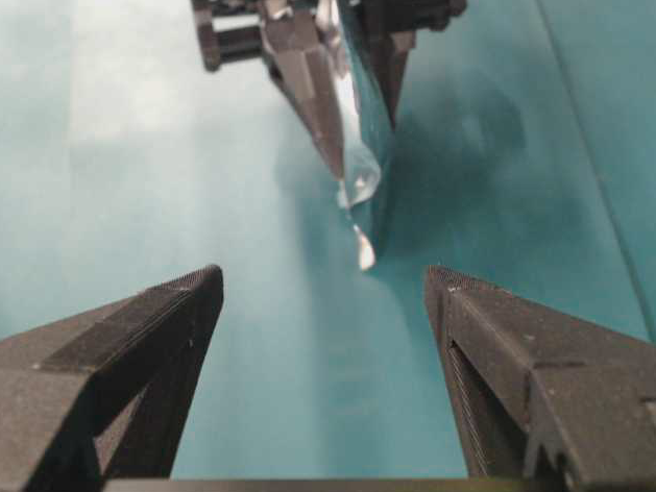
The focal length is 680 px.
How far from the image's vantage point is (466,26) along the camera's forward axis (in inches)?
18.05

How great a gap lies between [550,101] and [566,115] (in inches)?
0.54

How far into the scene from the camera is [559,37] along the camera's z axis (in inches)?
17.54

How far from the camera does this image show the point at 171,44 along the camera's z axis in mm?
487

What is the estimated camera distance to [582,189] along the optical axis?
402 mm

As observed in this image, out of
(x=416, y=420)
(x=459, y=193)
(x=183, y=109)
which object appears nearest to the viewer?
(x=416, y=420)

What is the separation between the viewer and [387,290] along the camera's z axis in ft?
1.293

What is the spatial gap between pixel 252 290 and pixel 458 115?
171mm

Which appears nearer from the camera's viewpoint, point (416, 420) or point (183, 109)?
point (416, 420)

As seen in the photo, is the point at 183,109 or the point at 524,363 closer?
the point at 524,363

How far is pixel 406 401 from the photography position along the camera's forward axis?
36.8 centimetres

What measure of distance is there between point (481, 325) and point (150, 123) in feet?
1.294

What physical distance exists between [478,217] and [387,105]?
0.304ft

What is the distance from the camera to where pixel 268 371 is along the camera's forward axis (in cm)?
38.5

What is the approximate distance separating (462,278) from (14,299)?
36.6cm

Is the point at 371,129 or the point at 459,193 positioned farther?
the point at 459,193

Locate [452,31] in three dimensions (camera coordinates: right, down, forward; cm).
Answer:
(8.3, -14.4, 45.9)

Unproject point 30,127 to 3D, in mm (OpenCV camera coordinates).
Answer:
(-209, -83, 476)

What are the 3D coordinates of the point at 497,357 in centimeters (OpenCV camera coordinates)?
(2.5, 1.7, 10.1)

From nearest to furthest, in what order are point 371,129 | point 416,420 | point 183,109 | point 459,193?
point 371,129, point 416,420, point 459,193, point 183,109

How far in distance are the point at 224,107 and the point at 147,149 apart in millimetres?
59

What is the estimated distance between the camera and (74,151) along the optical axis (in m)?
0.463

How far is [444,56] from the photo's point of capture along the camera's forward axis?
0.452 meters
